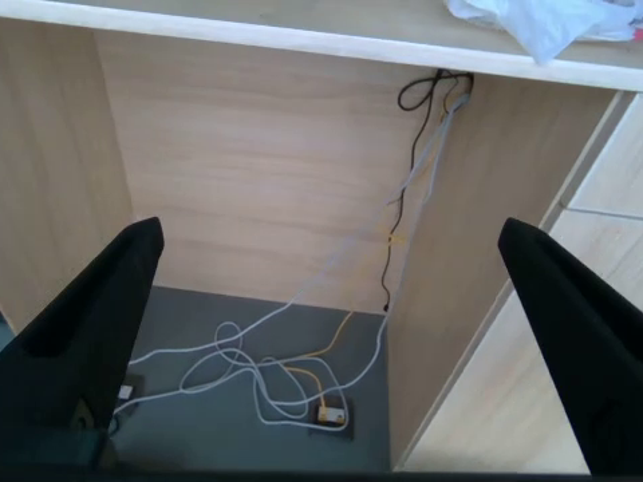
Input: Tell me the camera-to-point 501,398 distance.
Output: about 30.5 in
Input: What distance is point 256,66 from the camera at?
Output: about 36.2 in
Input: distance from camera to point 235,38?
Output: about 15.7 in
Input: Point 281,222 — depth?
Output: about 46.5 in
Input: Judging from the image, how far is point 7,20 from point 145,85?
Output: about 12.0 in
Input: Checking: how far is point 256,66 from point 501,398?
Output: about 30.7 in
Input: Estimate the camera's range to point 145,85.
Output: about 37.7 in
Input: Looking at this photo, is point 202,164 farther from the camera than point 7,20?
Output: yes
